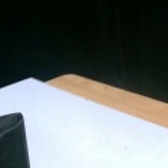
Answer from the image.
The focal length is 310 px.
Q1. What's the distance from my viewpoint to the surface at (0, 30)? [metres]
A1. 1.31 m.

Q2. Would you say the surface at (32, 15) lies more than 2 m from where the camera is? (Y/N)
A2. N.

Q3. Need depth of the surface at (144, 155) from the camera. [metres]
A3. 0.42 m.

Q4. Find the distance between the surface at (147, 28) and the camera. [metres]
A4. 1.69 m.

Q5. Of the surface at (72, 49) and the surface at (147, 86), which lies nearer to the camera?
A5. The surface at (72, 49).

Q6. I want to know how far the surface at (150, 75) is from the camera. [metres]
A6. 1.80 m.

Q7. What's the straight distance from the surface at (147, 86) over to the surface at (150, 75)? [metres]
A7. 0.08 m.

